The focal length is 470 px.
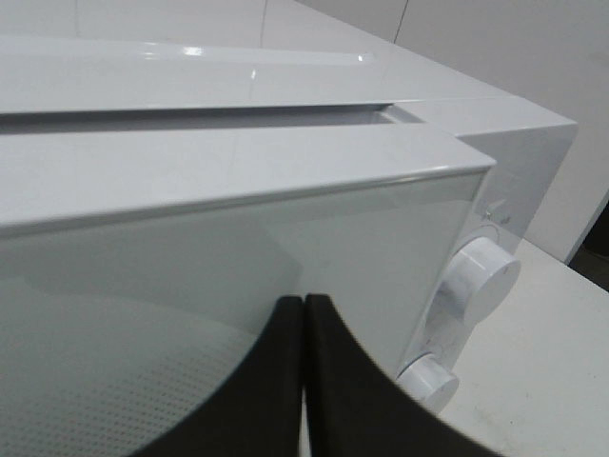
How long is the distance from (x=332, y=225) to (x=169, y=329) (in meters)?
0.04

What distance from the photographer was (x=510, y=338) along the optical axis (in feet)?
1.63

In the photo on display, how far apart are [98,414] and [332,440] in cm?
6.5

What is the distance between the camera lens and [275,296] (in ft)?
0.39

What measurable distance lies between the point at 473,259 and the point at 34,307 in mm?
170

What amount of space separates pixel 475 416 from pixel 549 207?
353mm

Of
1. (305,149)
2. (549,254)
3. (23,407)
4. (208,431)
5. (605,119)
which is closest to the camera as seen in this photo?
(208,431)

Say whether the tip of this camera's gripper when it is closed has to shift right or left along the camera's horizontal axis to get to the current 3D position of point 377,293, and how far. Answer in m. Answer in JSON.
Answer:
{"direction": "right", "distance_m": 0.024}

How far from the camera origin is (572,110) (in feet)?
1.97

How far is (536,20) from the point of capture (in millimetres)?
612

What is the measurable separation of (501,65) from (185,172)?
662 mm

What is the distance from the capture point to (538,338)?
0.51 meters

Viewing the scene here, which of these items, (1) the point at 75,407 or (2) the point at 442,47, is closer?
(1) the point at 75,407

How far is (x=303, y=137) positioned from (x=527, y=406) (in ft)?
1.35

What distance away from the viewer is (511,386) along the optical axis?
44.2 centimetres

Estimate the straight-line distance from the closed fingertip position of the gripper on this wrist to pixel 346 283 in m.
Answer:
0.02

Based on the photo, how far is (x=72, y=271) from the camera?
3.31 inches

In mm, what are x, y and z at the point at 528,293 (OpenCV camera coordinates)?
(273, 104, 573)

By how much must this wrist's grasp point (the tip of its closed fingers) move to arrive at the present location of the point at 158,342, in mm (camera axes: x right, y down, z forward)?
(-31, -2, -18)

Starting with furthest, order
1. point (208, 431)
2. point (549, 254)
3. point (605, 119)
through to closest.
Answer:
point (549, 254) > point (605, 119) > point (208, 431)

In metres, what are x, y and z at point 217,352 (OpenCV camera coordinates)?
(-0.021, 0.036, 0.116)

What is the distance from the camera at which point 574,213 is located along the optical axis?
2.040 feet

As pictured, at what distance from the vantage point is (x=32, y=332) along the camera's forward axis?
0.279 ft

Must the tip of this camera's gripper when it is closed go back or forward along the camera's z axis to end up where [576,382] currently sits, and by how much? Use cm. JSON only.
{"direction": "forward", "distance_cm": 34.1}

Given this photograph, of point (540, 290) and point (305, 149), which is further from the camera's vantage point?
point (540, 290)

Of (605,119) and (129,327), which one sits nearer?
(129,327)

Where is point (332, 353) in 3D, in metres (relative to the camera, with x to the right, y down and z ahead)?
(0.006, 0.027, 0.088)
